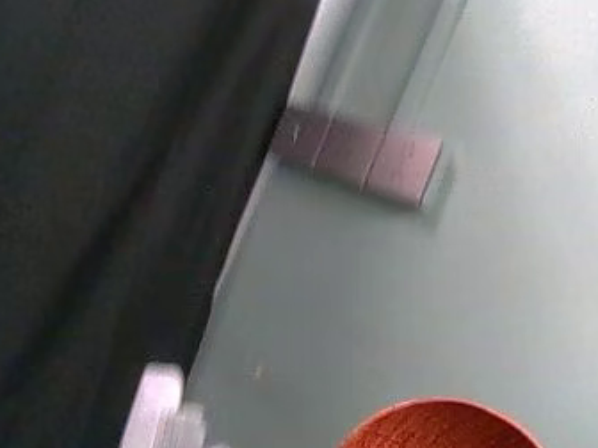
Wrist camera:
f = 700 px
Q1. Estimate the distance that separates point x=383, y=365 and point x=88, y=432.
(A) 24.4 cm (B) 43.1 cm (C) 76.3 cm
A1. (B) 43.1 cm

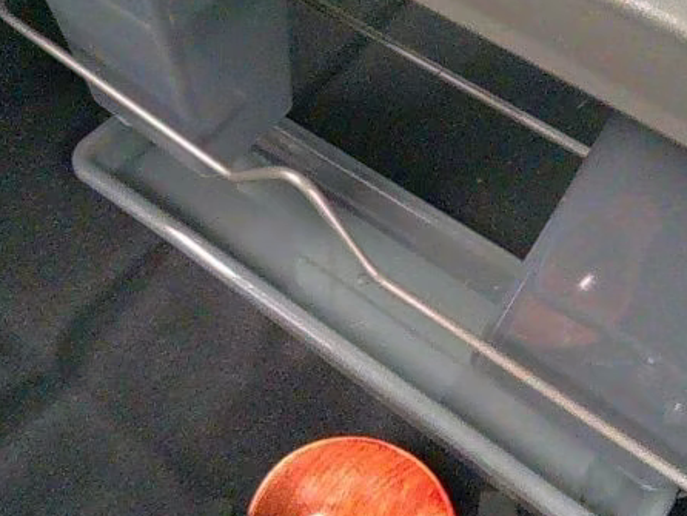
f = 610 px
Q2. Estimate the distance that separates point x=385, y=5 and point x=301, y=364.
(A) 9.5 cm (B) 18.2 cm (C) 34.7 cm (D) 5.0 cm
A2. (B) 18.2 cm

